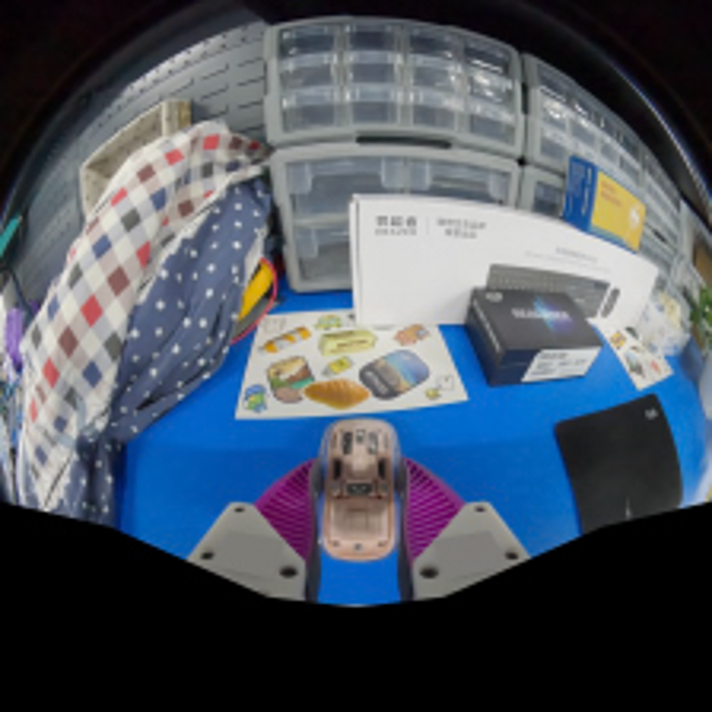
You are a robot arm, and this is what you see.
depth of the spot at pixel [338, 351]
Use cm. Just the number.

28.9

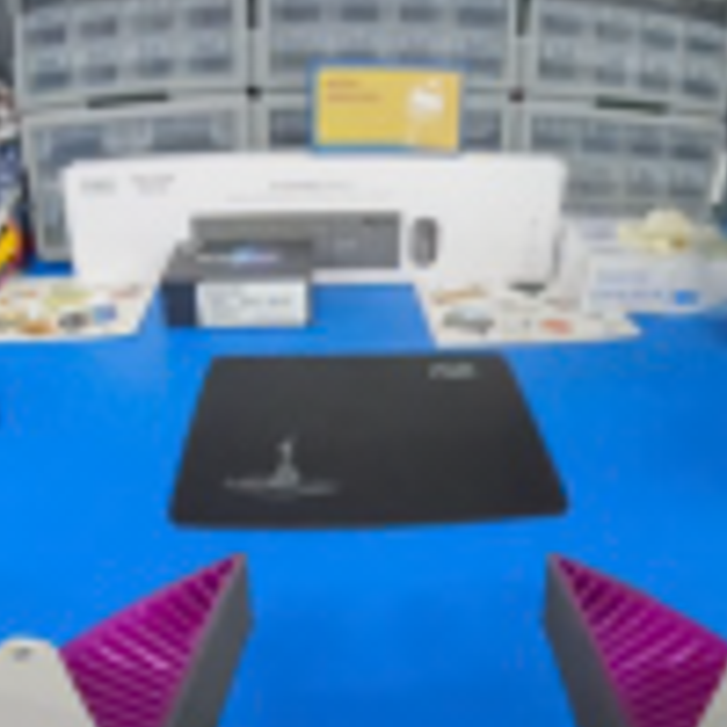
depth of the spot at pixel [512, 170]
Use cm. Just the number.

63.2

